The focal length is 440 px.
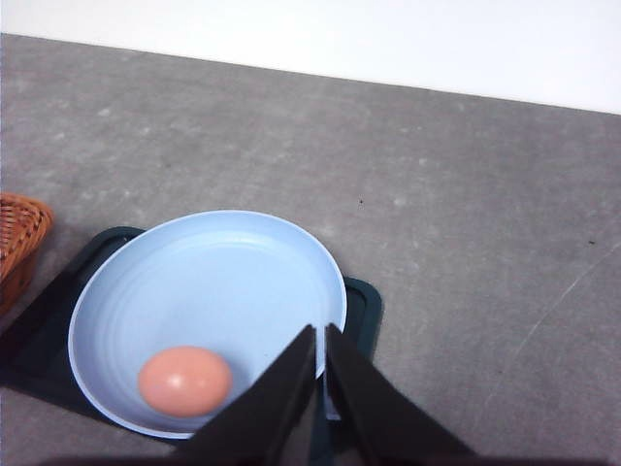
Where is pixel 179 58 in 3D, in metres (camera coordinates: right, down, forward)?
(-0.234, -0.290, 0.738)

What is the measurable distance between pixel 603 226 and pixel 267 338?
35.7 centimetres

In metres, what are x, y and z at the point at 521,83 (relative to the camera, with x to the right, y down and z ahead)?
(0.290, -0.212, 0.632)

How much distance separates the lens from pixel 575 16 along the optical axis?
560 mm

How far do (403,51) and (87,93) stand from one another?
0.463 meters

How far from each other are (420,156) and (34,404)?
1.473ft

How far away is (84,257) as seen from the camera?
39.1 cm

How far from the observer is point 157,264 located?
37.6 centimetres

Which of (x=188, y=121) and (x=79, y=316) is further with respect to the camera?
(x=188, y=121)

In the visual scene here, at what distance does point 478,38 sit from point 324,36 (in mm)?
221

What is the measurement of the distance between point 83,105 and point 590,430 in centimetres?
67.5

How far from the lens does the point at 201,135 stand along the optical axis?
1.843 feet

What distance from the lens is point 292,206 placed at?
0.462 metres

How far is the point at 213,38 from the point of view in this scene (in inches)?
28.12

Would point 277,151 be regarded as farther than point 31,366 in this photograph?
Yes

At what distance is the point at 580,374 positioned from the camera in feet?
1.072

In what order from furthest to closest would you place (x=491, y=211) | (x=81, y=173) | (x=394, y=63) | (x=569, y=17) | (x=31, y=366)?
(x=394, y=63)
(x=569, y=17)
(x=81, y=173)
(x=491, y=211)
(x=31, y=366)

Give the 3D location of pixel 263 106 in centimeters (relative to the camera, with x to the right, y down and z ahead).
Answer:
(-7.9, -17.8, 62.3)

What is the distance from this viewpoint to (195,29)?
28.07 inches

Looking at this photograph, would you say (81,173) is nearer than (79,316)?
No

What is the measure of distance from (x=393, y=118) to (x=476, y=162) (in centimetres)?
13.6

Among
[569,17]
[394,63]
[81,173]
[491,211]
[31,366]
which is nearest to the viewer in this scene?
[31,366]

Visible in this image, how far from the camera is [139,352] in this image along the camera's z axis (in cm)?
32.5
